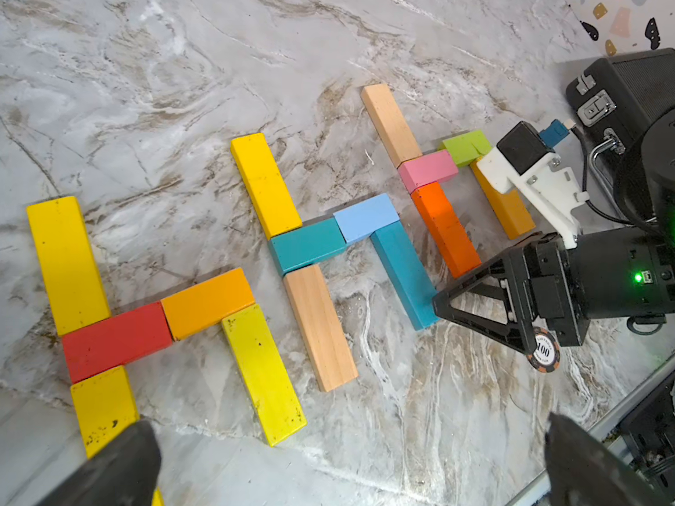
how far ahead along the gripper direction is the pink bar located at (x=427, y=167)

31.8 centimetres in the pointing direction.

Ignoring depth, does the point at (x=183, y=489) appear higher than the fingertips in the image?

No.

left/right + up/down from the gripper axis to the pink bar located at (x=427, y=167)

It's 8.0 centimetres to the right and 5.1 centimetres down.

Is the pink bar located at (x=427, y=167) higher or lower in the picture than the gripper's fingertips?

The pink bar located at (x=427, y=167) is higher in the picture.

